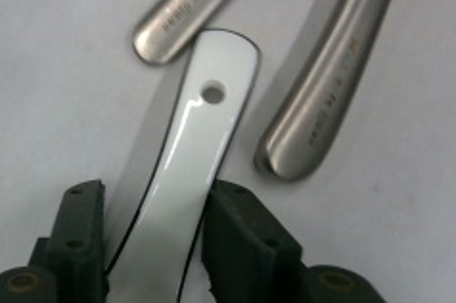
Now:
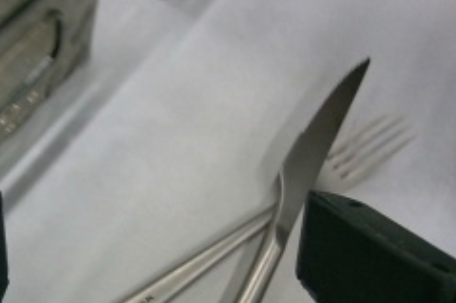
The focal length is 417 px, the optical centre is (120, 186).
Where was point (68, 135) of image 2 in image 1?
out of view
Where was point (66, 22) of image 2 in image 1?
out of view
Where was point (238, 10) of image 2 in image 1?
out of view
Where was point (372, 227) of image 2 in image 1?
on the gripper
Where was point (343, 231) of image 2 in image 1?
on the gripper
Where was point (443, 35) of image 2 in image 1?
out of view
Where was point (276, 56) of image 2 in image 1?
out of view
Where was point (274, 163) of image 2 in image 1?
out of view
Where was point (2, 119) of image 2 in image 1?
out of view
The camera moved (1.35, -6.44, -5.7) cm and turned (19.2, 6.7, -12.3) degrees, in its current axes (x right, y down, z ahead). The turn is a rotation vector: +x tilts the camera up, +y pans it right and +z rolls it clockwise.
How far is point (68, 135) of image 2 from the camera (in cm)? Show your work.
In image 1: out of view, so can't triangulate
Depth by eye ≈ 20.5 cm
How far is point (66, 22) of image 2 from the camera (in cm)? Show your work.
In image 1: out of view, so can't triangulate
Depth by eye ≈ 16.6 cm
